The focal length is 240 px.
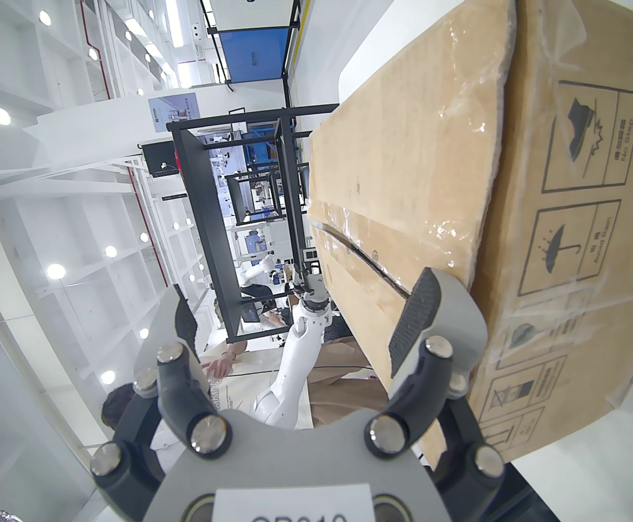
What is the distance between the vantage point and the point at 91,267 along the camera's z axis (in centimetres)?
361.5

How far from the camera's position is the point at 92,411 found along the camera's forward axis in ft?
9.412

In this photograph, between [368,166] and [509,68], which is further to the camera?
[368,166]

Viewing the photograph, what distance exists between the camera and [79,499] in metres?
2.631

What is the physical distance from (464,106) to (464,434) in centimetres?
10.8

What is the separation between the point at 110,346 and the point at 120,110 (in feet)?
11.172

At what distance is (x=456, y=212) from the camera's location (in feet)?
0.293

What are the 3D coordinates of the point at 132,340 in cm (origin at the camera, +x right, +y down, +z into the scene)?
(-312.2, 134.3, 415.5)

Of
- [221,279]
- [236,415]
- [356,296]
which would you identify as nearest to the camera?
[236,415]

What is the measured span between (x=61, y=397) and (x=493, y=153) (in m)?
4.387

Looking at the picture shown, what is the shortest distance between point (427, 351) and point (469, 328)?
0.73 inches

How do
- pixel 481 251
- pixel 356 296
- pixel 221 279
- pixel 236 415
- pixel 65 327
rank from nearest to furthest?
pixel 236 415
pixel 481 251
pixel 356 296
pixel 221 279
pixel 65 327

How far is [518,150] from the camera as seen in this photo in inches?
2.76

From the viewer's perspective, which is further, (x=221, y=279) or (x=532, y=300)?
(x=221, y=279)

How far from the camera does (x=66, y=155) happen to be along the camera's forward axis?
2896mm

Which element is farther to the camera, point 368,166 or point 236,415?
point 368,166

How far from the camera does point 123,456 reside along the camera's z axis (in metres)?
0.060

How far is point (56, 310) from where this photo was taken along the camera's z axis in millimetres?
2987

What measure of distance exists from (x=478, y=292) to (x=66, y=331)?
14.900 feet

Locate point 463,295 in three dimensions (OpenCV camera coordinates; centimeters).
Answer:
(5.5, 1.2, 8.5)

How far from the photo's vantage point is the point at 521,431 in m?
0.132

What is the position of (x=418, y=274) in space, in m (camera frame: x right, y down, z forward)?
(0.055, 0.006, 0.121)

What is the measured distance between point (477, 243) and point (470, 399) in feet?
0.250
